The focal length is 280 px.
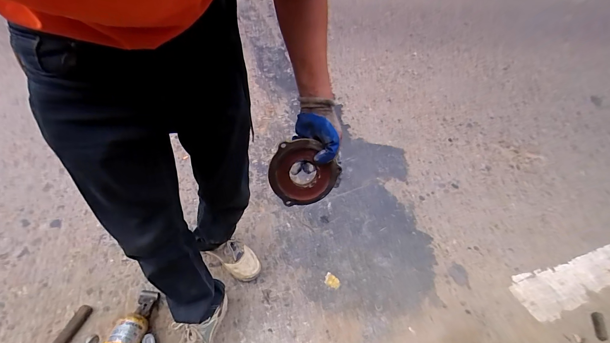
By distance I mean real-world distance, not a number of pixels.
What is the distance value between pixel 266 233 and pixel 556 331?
47.09 inches

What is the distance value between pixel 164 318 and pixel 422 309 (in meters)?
0.94

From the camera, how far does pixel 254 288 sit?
103.7 cm

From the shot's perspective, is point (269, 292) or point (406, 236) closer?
point (269, 292)

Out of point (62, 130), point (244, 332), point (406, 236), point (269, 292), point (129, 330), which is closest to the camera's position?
point (62, 130)

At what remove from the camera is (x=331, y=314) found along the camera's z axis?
1.02 meters

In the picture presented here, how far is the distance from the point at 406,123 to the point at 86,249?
175.1 cm

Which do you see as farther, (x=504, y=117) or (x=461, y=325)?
(x=504, y=117)

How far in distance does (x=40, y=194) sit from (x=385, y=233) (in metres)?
1.48

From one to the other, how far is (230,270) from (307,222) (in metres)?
0.39

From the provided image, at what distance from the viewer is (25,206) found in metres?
1.09

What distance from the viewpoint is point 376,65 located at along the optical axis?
1936 mm

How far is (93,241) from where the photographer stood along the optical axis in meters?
1.05

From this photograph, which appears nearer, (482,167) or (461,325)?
(461,325)

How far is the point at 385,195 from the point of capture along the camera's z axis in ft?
4.80

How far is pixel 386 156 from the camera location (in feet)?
5.25

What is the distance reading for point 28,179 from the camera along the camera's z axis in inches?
46.14

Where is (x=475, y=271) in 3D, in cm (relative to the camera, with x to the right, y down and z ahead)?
(77.7, 45.4, 126.4)

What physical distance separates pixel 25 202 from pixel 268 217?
37.76 inches

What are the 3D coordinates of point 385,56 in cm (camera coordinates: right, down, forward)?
(57.6, -82.3, 198.7)

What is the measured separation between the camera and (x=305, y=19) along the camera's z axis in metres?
0.45

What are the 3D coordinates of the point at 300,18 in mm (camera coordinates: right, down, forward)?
(-7, -246, 447)

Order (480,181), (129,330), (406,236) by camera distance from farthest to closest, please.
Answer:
1. (480,181)
2. (406,236)
3. (129,330)
